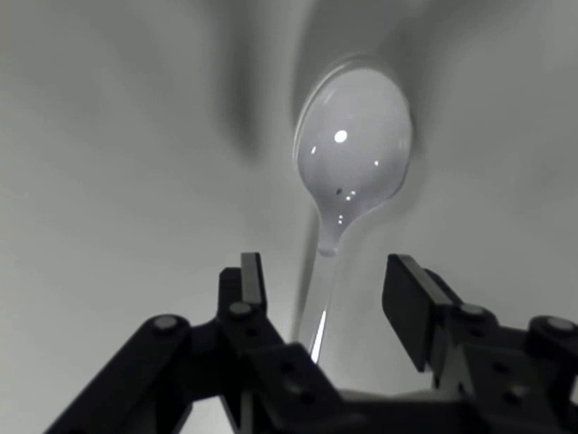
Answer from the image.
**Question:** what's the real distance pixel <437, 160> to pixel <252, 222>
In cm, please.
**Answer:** 7.3

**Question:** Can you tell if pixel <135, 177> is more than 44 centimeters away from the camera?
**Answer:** no

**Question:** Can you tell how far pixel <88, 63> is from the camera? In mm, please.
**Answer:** 165

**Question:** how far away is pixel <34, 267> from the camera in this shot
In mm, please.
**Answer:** 199

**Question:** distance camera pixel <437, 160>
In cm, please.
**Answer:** 18.7

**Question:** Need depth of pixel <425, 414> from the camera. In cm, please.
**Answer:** 8.8

